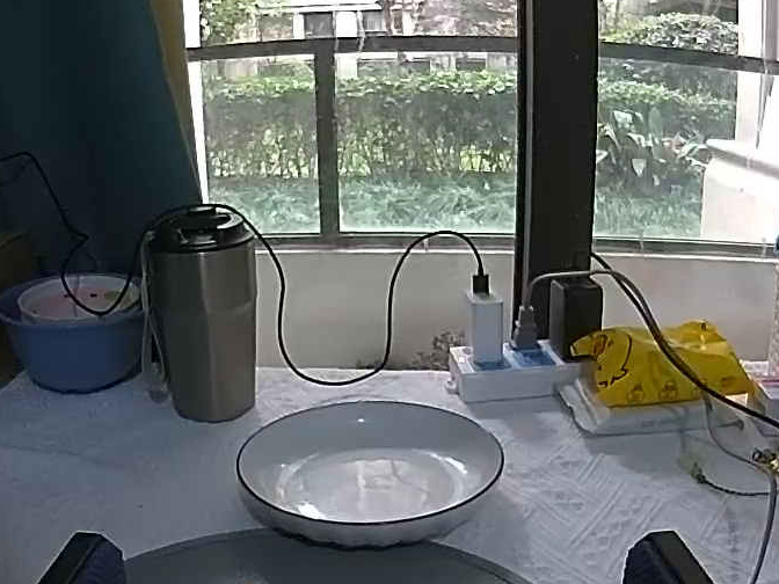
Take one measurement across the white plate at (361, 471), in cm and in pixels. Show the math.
Actual size ≈ 17.2 cm
Edge pixels: (238, 473), (500, 473)
Size in pixels = 500 − 238 = 262 px
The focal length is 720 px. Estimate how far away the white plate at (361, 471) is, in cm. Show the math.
Distance from the camera = focal length × actual size / size in pixels = 720 × 17.2 / 262 = 47.3 cm
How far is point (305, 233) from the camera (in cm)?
224.0
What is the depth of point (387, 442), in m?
0.533
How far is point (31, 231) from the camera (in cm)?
72.2
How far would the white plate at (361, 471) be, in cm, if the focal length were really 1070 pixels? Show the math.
Distance from the camera = focal length × actual size / size in pixels = 1070 × 17.2 / 262 = 70.2 cm
